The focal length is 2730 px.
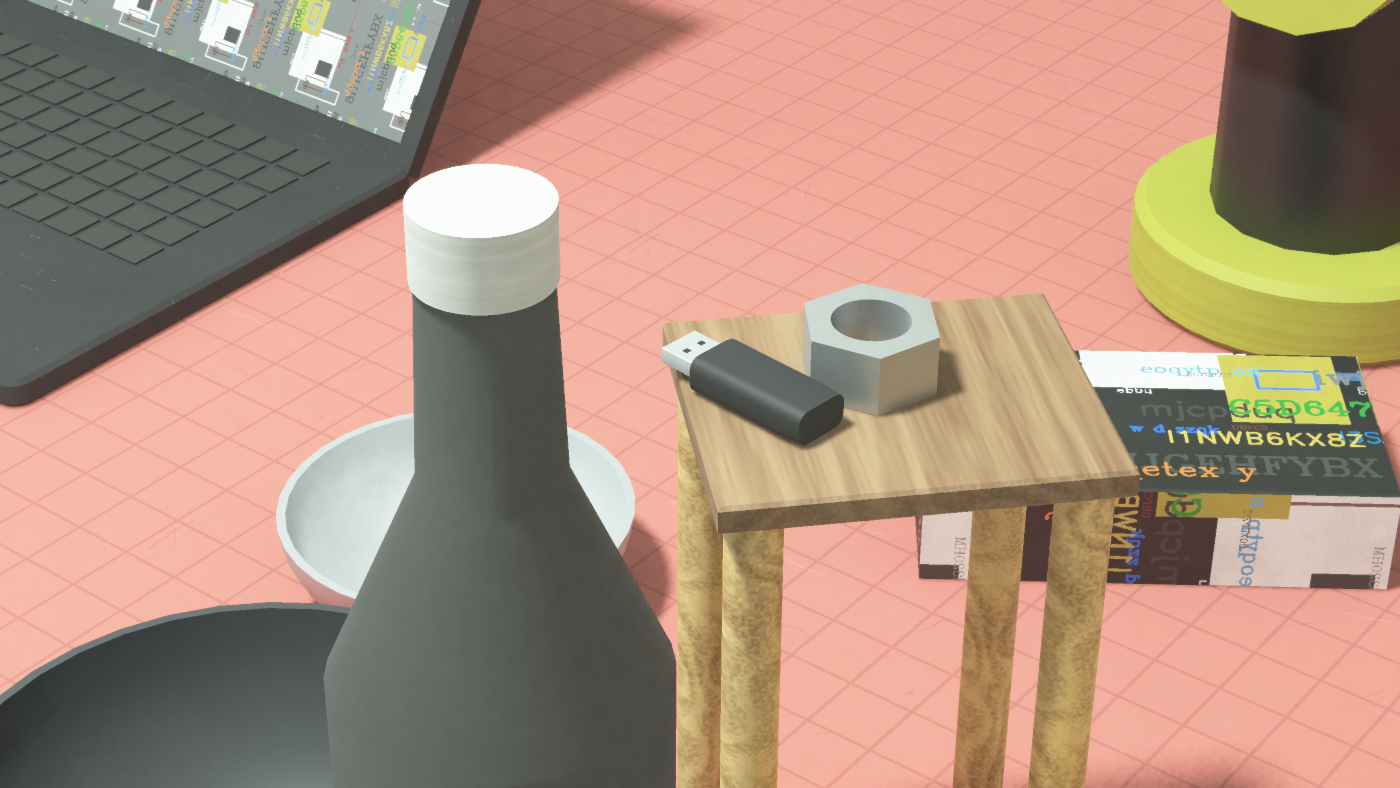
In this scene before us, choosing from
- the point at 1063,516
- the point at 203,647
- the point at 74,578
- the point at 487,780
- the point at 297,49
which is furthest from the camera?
the point at 297,49

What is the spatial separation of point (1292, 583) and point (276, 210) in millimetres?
447

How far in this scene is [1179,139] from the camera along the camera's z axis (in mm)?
1208

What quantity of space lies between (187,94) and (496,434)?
0.715 metres

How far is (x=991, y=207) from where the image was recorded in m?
1.154

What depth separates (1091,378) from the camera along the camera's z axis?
0.966 meters

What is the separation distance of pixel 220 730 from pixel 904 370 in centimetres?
26.1

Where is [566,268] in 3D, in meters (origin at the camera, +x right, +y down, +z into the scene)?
(-0.054, -0.051, 1.108)

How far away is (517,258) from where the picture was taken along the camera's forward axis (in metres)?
0.519

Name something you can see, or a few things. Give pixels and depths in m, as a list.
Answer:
- plug (757,387): 0.668 m

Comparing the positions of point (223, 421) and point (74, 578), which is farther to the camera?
point (223, 421)

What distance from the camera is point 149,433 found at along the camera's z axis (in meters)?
1.004

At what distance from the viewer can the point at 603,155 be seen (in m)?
1.192

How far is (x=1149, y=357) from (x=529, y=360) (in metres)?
0.486

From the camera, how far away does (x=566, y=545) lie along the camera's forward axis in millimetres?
556

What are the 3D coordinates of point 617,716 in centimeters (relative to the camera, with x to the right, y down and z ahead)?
(-1.7, 6.7, 56.5)

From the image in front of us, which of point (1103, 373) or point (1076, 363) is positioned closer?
point (1076, 363)

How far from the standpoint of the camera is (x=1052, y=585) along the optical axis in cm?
67.9
